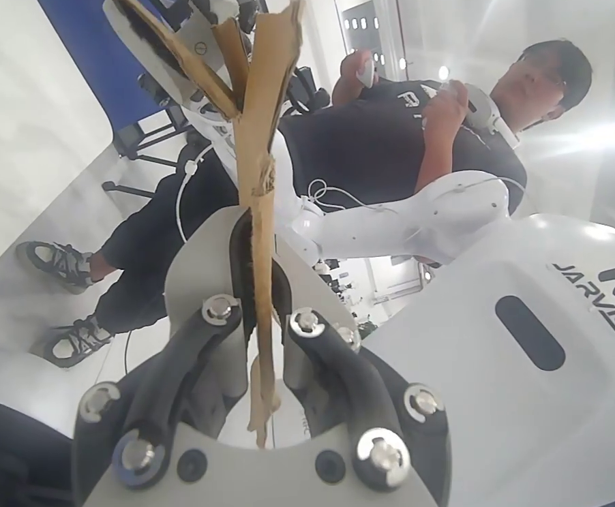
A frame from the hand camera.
**Question:** how far point (309, 403) from the cardboard seen at (260, 106)
**Answer:** About 3.4 in.

**Question:** I want to know how far point (313, 301) is from point (384, 40).
**Answer:** About 312.5 in.

**Question:** What's the camera's distance to point (328, 13)?
**Answer:** About 244.6 in.

**Question:** how far away is point (328, 13) from point (49, 100)
**Answer:** About 291.4 in.

**Question:** Where along the depth axis is the cardboard seen at (260, 106), counting from the camera?
**Answer:** About 3.7 in.

**Question:** Camera distance of point (521, 490)?
**Answer:** About 10.2 in.

**Question:** i need the depth for point (309, 403)
**Answer:** About 3.5 in.

